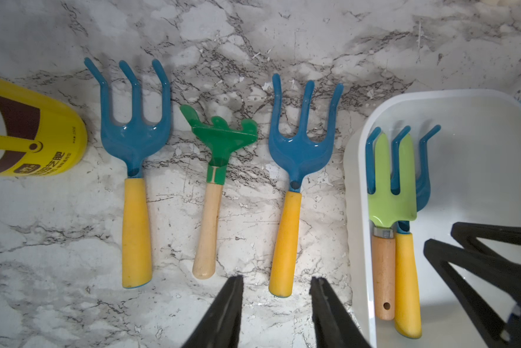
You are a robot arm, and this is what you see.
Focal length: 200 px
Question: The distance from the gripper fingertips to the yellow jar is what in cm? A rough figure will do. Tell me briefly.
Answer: Approximately 22 centimeters.

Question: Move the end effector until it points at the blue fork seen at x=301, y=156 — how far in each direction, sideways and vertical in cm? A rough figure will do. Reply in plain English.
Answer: 3 centimeters to the right and 1 centimeter up in the end effector's frame.

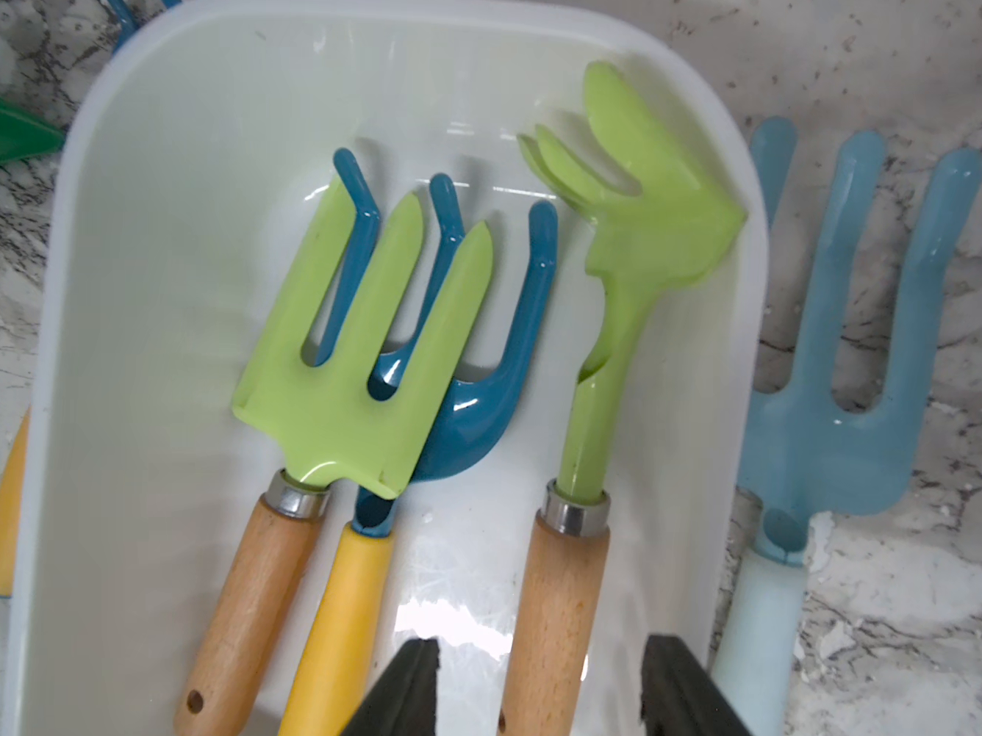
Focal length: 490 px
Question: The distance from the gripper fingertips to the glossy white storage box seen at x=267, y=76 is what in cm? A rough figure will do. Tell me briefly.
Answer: Approximately 14 centimeters.

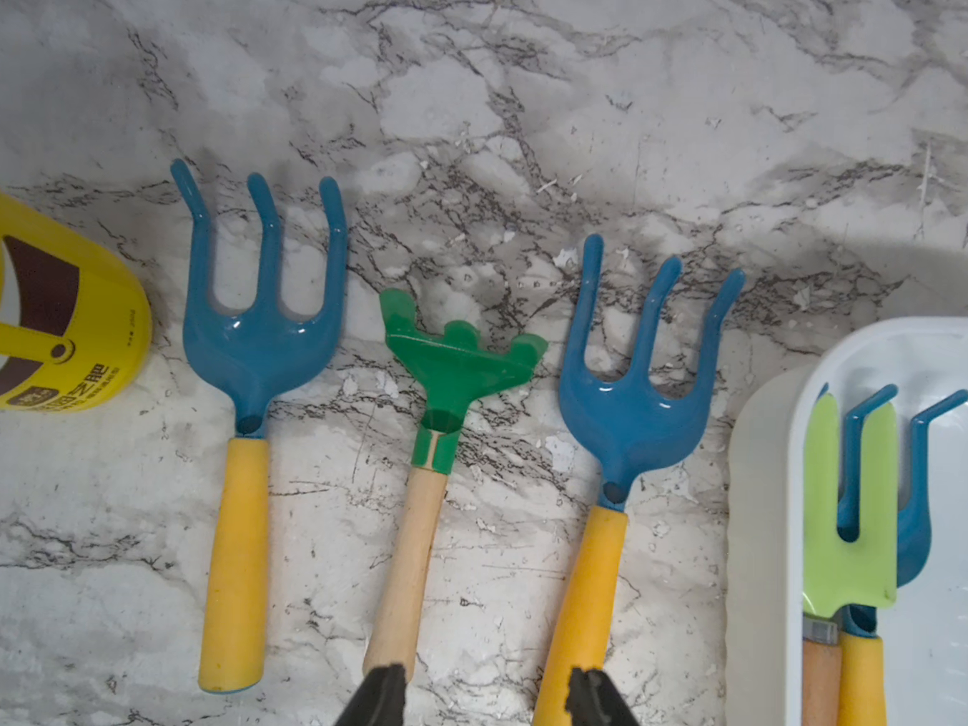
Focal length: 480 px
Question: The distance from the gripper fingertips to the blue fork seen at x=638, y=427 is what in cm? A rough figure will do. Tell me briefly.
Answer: Approximately 15 centimeters.

